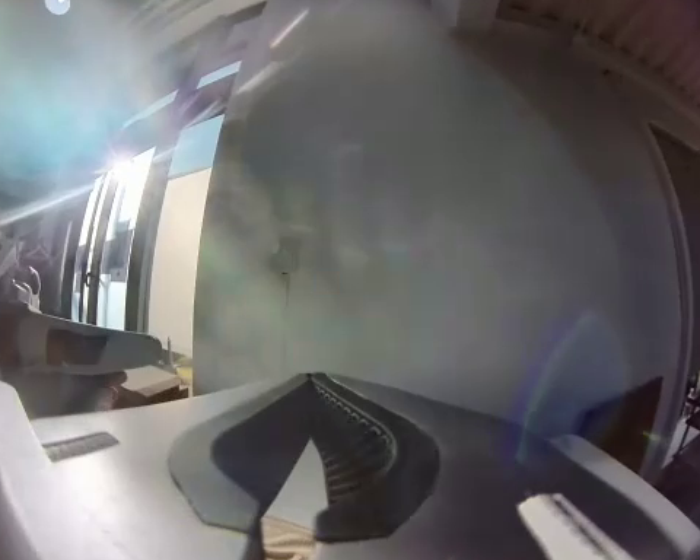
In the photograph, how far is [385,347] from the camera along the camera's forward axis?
2.084 feet

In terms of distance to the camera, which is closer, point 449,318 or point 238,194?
point 449,318

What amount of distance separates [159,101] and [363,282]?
262.6 centimetres

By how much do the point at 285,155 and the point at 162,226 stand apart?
112.4 cm

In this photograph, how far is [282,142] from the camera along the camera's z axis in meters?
0.74

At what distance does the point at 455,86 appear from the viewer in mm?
678

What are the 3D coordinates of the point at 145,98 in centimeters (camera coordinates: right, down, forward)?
(-216.9, -200.8, 131.6)

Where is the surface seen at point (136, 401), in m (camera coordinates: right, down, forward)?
(-0.639, 0.396, 0.444)

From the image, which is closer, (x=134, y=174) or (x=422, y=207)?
(x=422, y=207)

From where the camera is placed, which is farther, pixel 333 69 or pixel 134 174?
pixel 134 174

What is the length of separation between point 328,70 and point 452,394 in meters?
1.33

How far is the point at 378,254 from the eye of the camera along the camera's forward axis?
66.6 cm

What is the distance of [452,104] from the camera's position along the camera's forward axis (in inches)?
26.54

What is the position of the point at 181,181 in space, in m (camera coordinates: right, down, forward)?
(-1.154, -0.687, 1.174)

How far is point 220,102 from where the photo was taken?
45.12 inches

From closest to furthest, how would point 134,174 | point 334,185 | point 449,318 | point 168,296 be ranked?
point 449,318 → point 334,185 → point 168,296 → point 134,174

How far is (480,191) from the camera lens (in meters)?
0.64

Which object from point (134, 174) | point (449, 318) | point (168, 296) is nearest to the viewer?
point (449, 318)

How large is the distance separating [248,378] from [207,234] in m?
0.56

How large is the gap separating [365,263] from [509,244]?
45.7 centimetres

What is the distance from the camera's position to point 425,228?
2.150 ft

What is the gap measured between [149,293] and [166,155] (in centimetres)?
107.3

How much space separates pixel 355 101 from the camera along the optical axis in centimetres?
72.0
